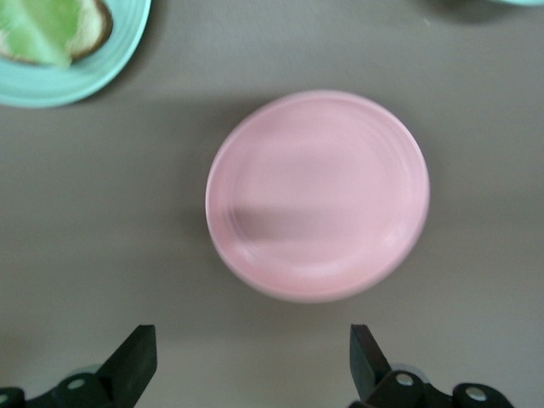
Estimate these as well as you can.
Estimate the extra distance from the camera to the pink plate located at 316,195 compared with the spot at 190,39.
5.4 centimeters
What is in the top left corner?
It is a light teal plate with a green and pale item with a brown edge on it.
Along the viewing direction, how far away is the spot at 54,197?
30.1 centimeters
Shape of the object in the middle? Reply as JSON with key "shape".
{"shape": "round"}
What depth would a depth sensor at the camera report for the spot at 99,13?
23.4 centimeters
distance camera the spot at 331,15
25.5 centimeters
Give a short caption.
Pink plate on a grey surface
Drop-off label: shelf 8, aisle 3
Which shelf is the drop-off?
The drop-off is shelf 8.
